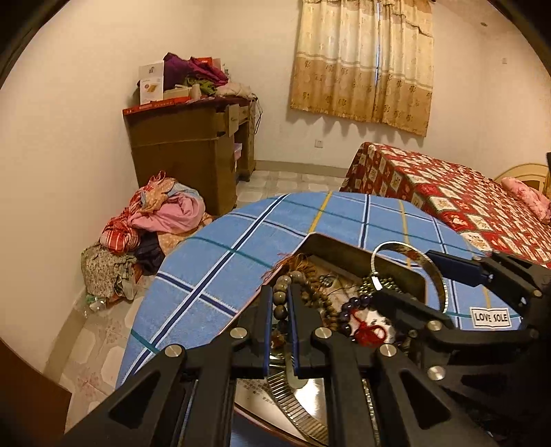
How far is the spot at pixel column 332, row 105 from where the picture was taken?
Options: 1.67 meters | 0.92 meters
1.67 meters
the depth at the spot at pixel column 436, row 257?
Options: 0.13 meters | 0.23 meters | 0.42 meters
0.13 meters
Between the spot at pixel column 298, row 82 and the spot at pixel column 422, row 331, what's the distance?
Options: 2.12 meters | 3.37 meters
2.12 meters
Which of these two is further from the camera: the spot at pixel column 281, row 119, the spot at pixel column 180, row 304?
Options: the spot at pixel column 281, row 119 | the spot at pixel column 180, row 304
the spot at pixel column 281, row 119
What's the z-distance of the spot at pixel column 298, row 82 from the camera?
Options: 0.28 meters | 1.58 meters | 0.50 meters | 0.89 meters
1.58 meters
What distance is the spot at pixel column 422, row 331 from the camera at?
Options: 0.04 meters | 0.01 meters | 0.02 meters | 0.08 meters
0.08 meters
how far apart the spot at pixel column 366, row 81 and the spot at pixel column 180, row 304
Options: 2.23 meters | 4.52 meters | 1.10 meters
2.23 meters
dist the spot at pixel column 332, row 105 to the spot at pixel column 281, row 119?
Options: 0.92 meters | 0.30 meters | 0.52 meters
0.52 meters
